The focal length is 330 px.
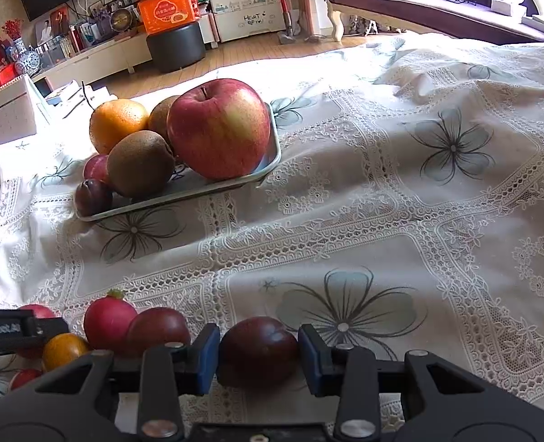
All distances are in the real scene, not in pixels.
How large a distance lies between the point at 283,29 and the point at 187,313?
2.746 metres

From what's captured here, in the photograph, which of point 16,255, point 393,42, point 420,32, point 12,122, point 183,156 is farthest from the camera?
point 420,32

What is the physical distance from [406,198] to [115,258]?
0.227 metres

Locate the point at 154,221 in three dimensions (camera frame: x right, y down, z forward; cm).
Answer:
(-9.2, 0.0, 25.6)

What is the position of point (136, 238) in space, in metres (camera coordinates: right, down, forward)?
(-0.110, 0.013, 0.259)

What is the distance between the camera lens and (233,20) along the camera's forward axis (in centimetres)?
237.5

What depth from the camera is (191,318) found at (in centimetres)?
19.5

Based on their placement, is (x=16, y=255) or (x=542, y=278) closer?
(x=542, y=278)

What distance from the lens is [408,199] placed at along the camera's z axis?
0.221 m

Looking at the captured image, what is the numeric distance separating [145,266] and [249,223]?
8.3cm

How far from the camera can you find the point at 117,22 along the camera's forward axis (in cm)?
236.8

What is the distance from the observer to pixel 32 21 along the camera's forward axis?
2.261 metres

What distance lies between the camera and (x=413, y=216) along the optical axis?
0.697ft

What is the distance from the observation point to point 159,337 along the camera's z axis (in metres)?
0.166

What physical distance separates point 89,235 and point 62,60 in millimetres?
3097

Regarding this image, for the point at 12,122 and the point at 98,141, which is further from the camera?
the point at 12,122

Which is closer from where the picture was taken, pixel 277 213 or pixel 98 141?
pixel 277 213

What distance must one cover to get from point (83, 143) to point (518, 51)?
2.100ft

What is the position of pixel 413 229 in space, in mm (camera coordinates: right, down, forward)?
(91, 4, 204)

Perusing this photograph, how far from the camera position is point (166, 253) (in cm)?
23.5

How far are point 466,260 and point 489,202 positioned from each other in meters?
0.062

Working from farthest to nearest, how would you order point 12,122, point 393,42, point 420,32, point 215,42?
point 215,42 → point 420,32 → point 12,122 → point 393,42

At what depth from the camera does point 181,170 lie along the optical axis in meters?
0.283
